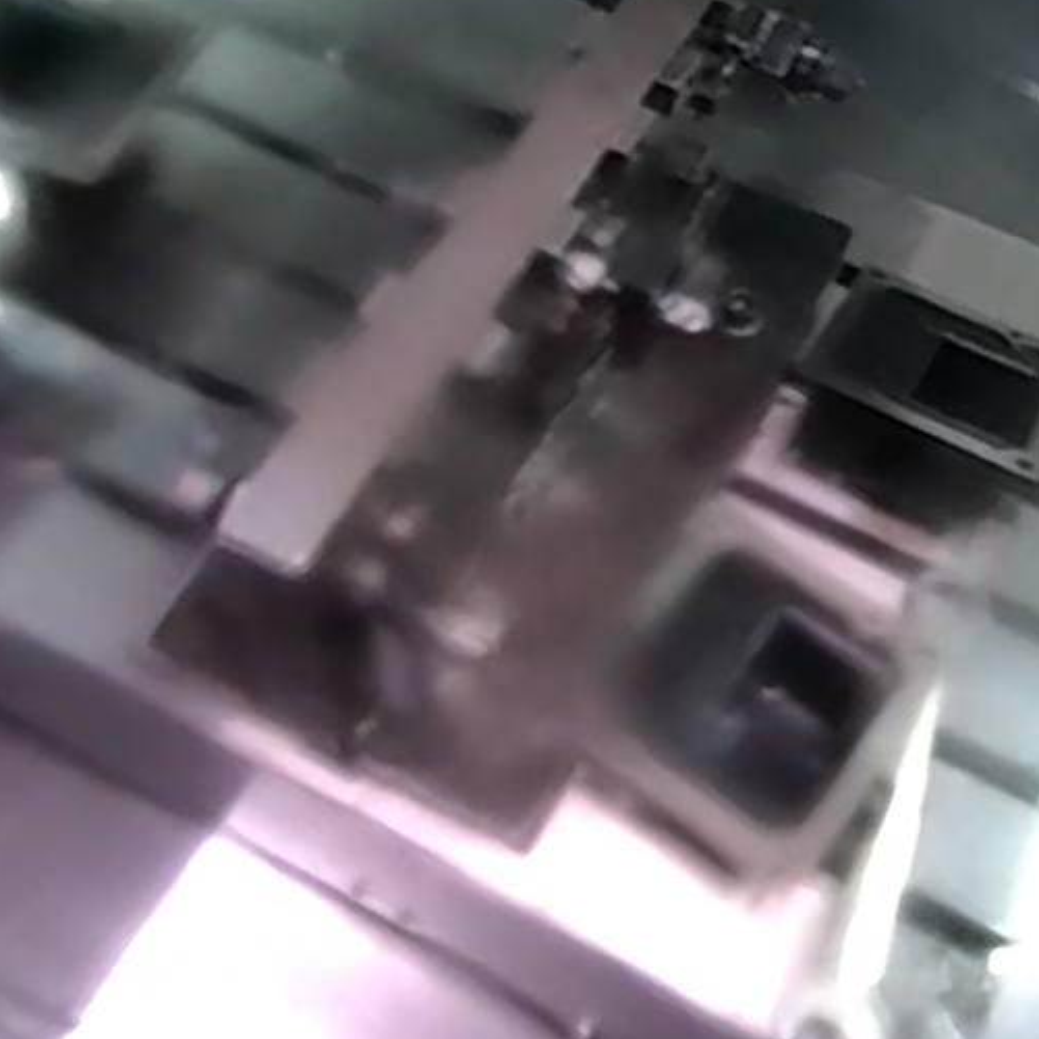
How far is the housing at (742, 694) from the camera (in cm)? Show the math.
Edges: (872, 563), (719, 869)
Physical size ≈ 18.8 cm
Size in pixels = √((872 - 719)² + (869 - 563)²) = 342 px
Focal length ≈ 1340 px
Depth = focal length · physical size / size in pixels = 1340 · 18.8 / 342 = 73.7 cm
